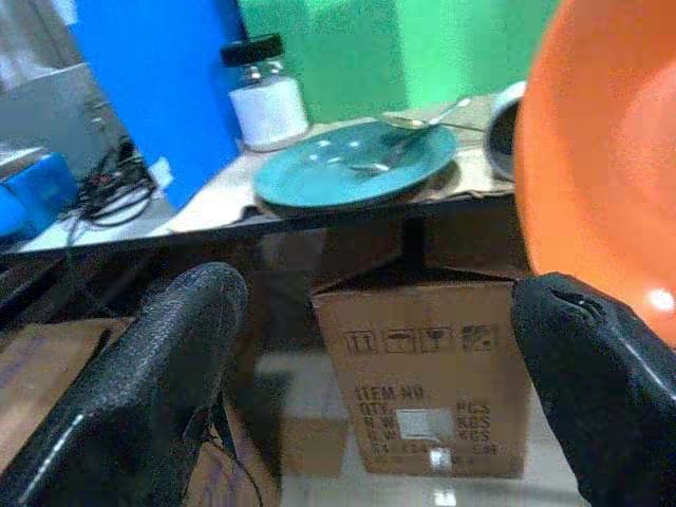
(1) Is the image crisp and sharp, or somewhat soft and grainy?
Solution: Somewhat soft and grainy
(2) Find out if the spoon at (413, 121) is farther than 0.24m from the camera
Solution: yes
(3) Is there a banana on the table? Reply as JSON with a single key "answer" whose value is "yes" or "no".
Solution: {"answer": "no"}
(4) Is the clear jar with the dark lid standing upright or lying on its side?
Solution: Standing upright
